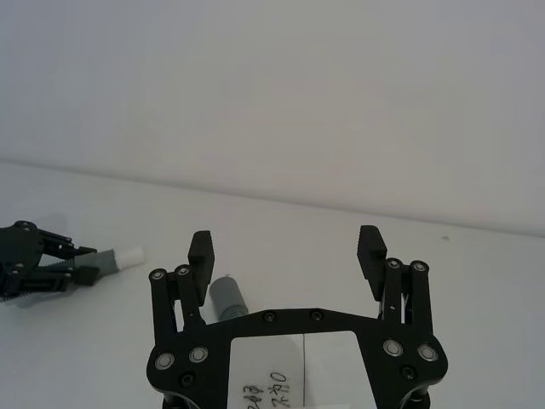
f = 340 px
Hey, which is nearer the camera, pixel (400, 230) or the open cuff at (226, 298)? Closer: the open cuff at (226, 298)
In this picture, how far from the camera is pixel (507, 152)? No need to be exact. Maybe 39 centimeters.
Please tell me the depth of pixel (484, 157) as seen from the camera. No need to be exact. 39 centimeters, roughly.
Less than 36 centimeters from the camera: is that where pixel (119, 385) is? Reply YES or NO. YES
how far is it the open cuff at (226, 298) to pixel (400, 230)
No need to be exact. It comes to 25 centimeters.
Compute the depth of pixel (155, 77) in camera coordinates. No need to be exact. Maybe 44 centimeters.
